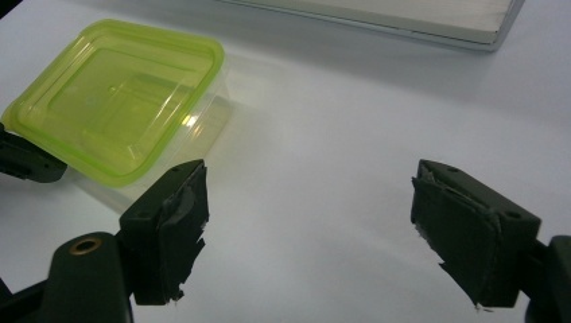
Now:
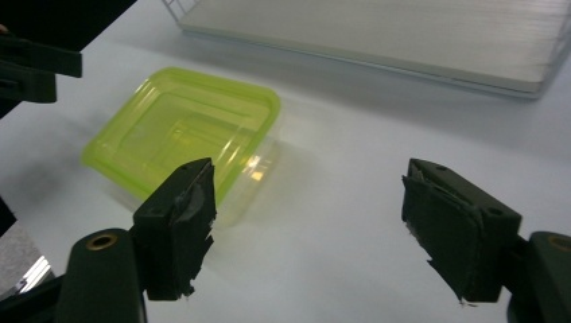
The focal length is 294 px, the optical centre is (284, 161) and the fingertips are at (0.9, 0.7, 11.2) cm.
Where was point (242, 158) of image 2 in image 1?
[179, 115]
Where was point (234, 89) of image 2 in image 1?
[175, 41]
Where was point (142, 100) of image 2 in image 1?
[74, 57]
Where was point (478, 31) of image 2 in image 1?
out of view
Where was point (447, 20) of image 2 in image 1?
out of view
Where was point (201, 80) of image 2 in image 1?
[139, 32]
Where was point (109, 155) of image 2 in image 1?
[39, 120]
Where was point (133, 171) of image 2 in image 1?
[71, 139]
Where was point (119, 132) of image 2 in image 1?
[48, 93]
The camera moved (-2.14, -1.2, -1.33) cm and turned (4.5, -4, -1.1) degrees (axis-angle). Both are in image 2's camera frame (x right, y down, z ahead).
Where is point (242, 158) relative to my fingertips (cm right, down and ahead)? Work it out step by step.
Same point in image 1: (179, 115)
Lens distortion: small
Corrected for the turn = (179, 115) rotated by (-4.5, 4, 1.1) degrees = (203, 137)
Parallax in x = 203 − 242 = -39 px
Pixels from centre = 203 − 284 = -81 px
Depth = (focal length × move right − pixels from centre × move ahead) / parallax = (294 × (-2.14) − (-81) × (-1.33)) / (-39) = (-629.16 − 107.73) / (-39) = -736.89 / (-39) = 18.9 cm
Right of the camera = (x − centre x) × depth / focal length = (242 − 284) × 18.9 / 294 = -2.7 cm
Down from the camera = (y − centre y) × depth / focal length = (158 − 161) × 18.9 / 294 = -0.2 cm
Offset = (right, down, depth) − fingertips = (-2.7, -0.2, 18.9) − (0.9, 0.7, 11.2) = (-3.6, -0.9, 7.7) cm
Between the fingers? no
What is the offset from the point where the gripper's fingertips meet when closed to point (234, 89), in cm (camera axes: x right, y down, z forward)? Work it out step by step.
Same point in image 1: (175, 41)
Lens distortion: small
Corrected for the turn = (175, 41) rotated by (-4.5, 4, 1.1) degrees = (202, 68)
Parallax in x = 202 − 234 = -32 px
Pixels from centre = 202 − 284 = -82 px
Depth = (focal length × move right − pixels from centre × move ahead) / parallax = (294 × (-2.14) − (-82) × (-1.33)) / (-32) = (-629.16 − 109.06) / (-32) = -738.22 / (-32) = 23.1 cm
Right of the camera = (x − centre x) × depth / focal length = (234 − 284) × 23.1 / 294 = -3.9 cm
Down from the camera = (y − centre y) × depth / focal length = (89 − 161) × 23.1 / 294 = -5.7 cm
Offset = (right, down, depth) − fingertips = (-3.9, -5.7, 23.1) − (0.9, 0.7, 11.2) = (-4.8, -6.4, 11.9) cm
Between the fingers? no
